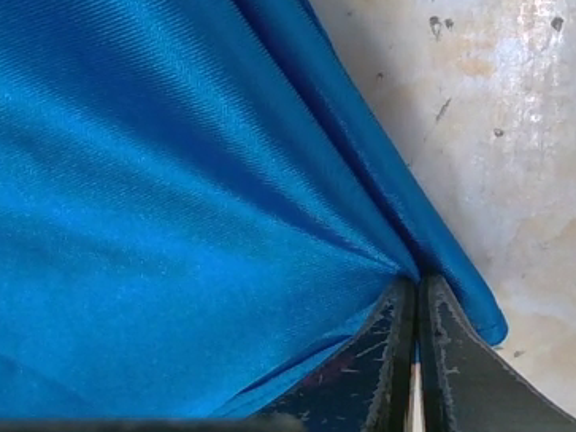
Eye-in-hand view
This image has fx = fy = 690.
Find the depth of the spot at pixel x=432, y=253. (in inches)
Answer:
5.8 inches.
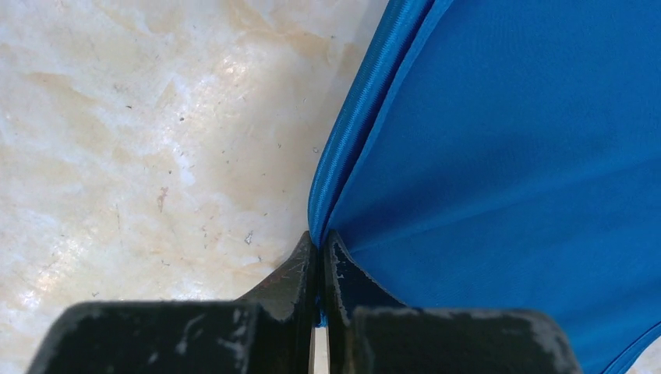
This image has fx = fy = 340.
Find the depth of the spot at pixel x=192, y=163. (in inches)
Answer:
5.2 inches.
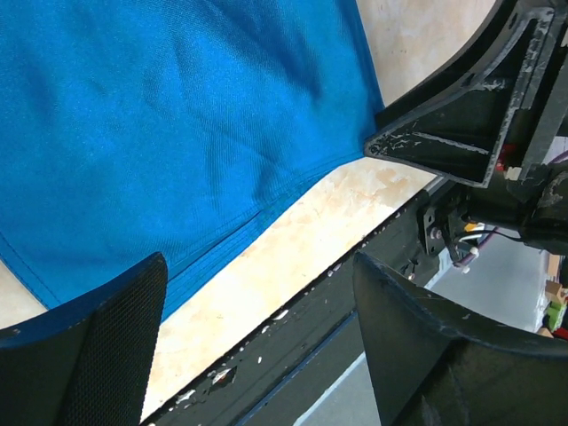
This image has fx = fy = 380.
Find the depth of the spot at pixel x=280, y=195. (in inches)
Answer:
10.9 inches.
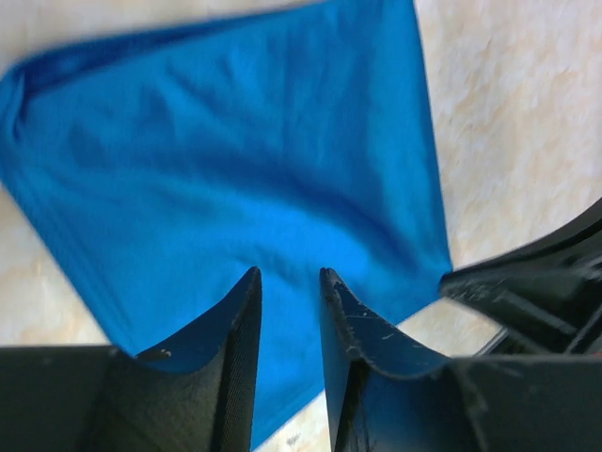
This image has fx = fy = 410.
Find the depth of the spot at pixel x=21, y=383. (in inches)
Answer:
1.2 inches.
